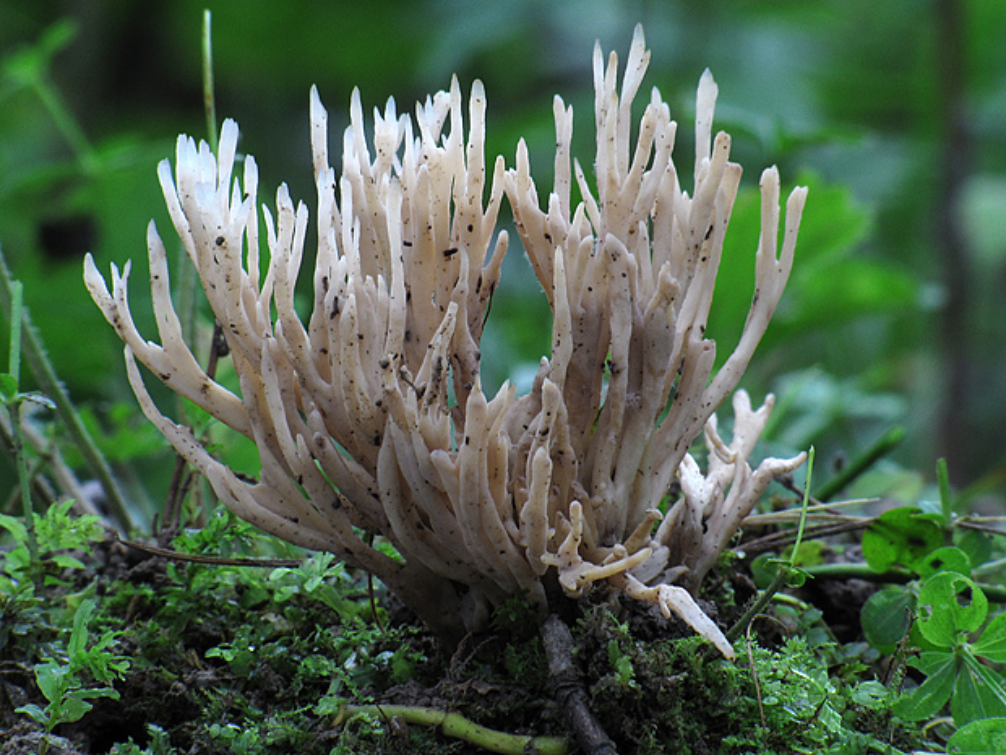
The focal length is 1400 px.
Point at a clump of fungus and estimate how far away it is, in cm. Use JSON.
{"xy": [416, 354], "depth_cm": 17.3}
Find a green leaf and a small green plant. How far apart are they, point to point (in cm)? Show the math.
Green leaf: at (901, 538), depth ≈ 19.3 cm
Small green plant: at (956, 653), depth ≈ 16.5 cm
Difference in the image plane ≈ 1.0 cm
Depth difference = 19.3 − 16.5 = 2.8 cm
Total distance = √(difference in the image plane² + depth difference²) = √(1.0² + 2.8²) = 3.0 cm
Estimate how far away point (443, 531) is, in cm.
16.6
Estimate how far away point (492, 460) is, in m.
0.16
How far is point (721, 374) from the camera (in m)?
0.18
